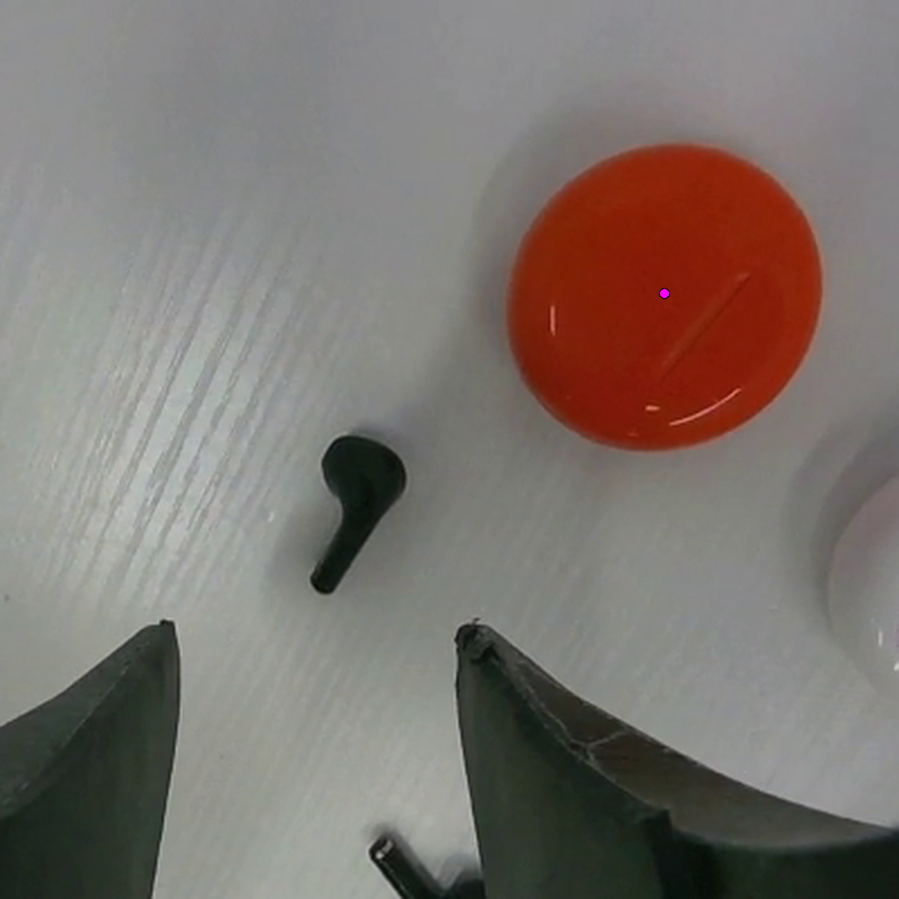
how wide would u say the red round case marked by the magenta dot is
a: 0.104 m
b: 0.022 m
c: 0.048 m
c
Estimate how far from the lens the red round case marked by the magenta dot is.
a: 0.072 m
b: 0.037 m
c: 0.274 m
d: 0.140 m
d
